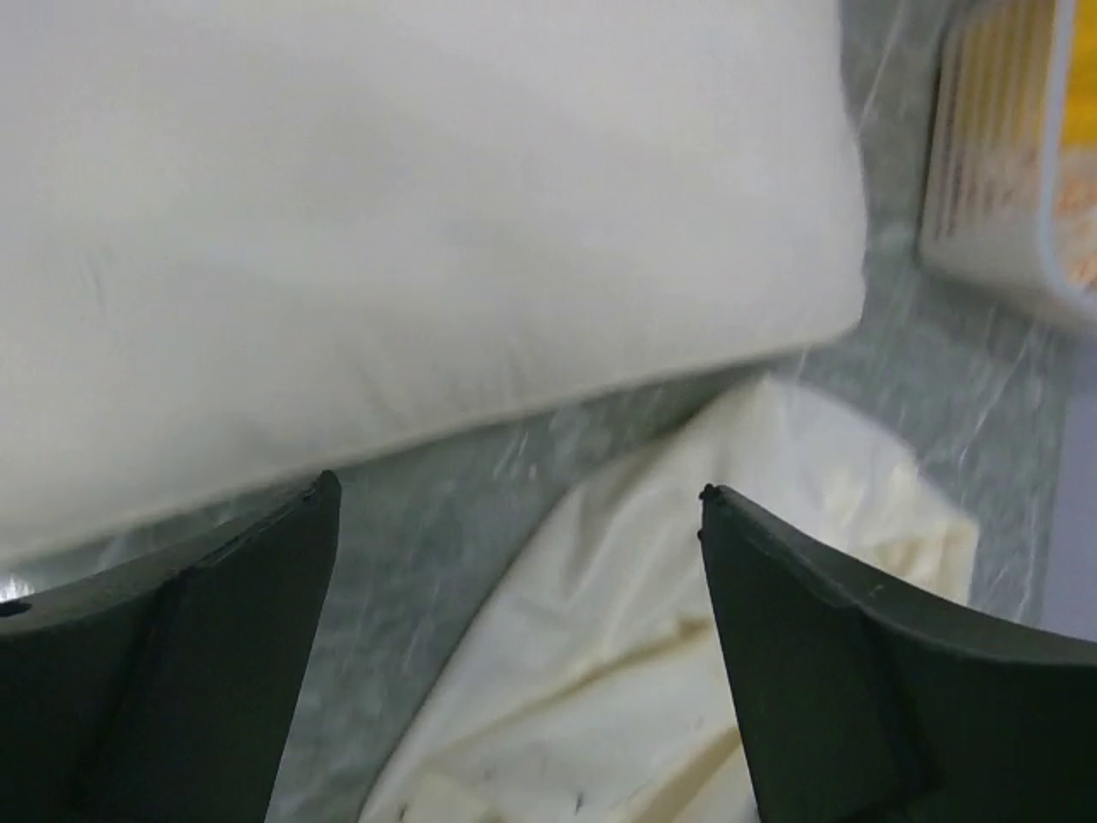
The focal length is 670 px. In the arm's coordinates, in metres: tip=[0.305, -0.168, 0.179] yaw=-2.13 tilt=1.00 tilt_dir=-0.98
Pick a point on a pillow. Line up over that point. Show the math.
Pillow: pixel (413, 225)
Spot straight below the gripper: (374, 463)
Gap right in the picture ≈ 0.008 m
Gap up in the picture ≈ 0.080 m
Picture right, in the arm's axes = (cos(yaw), sin(yaw)) = (cos(-2.13), sin(-2.13)) = (-0.531, -0.848)
Picture up, in the arm's axes = (-sin(yaw), cos(yaw)) = (0.848, -0.531)
Move = gap right · picture right + gap up · picture up = 0.008 · (-0.531, -0.848) + 0.080 · (0.848, -0.531) = (0.064, -0.049) m
New position = tip + move = (0.305, -0.168) + (0.064, -0.049) = (0.369, -0.217) m
Length of the move = √(0.064² + (-0.049)²) = 0.081 m
Lined up already (within 0.02 m)? 0.081 ≥ 0.02, so no
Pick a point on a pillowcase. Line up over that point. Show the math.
Pillowcase: pixel (686, 619)
Spot straight below the gripper: (374, 463)
Gap right in the picture ≈ 0.183 m
Gap up in the picture ≈ -0.092 m
Picture right, in the arm's axes = (cos(yaw), sin(yaw)) = (cos(-2.13), sin(-2.13)) = (-0.531, -0.848)
Picture up, in the arm's axes = (-sin(yaw), cos(yaw)) = (0.848, -0.531)
Move = gap right · picture right + gap up · picture up = 0.183 · (-0.531, -0.848) + (-0.092) · (0.848, -0.531) = (-0.175, -0.106) m
New position = tip + move = (0.305, -0.168) + (-0.175, -0.106) = (0.130, -0.274) m
Length of the move = √((-0.175)² + (-0.106)²) = 0.205 m
Lined up already (within 0.02 m)? 0.205 ≥ 0.02, so no
